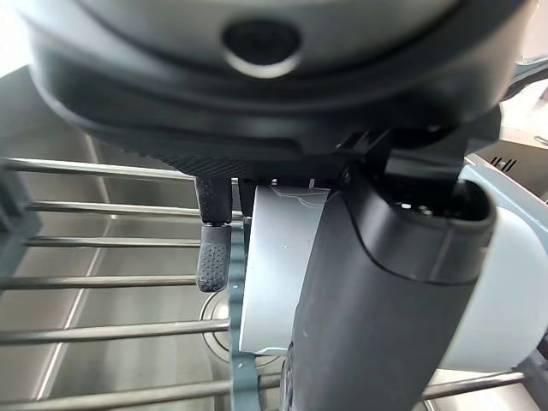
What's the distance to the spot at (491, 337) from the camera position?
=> 0.094 metres
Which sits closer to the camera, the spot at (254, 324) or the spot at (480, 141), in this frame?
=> the spot at (480, 141)
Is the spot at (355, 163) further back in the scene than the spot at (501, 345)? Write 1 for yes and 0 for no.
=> 0
